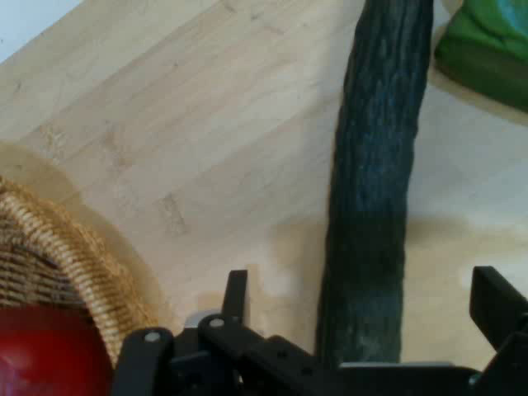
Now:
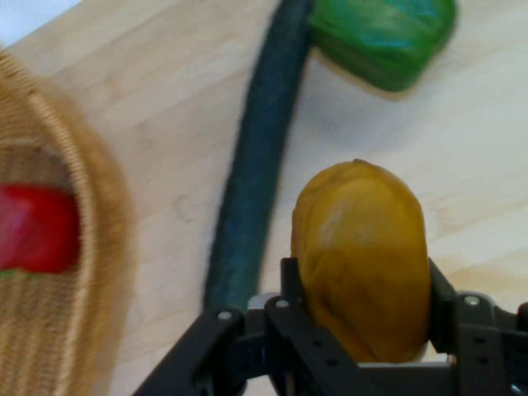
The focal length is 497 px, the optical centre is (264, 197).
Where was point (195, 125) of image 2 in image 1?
[249, 193]
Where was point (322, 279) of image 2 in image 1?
out of view
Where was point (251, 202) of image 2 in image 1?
[372, 317]
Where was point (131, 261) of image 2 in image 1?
out of view
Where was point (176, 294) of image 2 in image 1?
out of view
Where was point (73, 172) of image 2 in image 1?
[92, 315]
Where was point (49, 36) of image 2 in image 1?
[10, 80]
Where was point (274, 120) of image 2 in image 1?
[390, 184]
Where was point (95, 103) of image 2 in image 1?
[93, 172]
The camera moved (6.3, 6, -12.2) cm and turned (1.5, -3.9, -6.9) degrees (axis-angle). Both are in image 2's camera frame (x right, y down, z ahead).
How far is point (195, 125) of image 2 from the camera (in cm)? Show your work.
Match in image 1: (249, 193)
Lens distortion: small
With the camera's turn undone = (249, 193) rotated by (-1.5, 3.9, 6.9) degrees = (283, 206)
Parallax in x = 283 - 195 = 88 px
Pixels from centre = 283 - 264 = 19 px
Depth = (focal length · move right - pixels from centre · move ahead) / parallax = (497 · 6.3 - 19 · (-12.2)) / 88 = (3131.1 - (-231.8)) / 88 = 3362.9 / 88 = 38.2 cm
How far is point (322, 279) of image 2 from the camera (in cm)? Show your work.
Match in image 1: out of view, so can't triangulate
Depth ≈ 15.3 cm
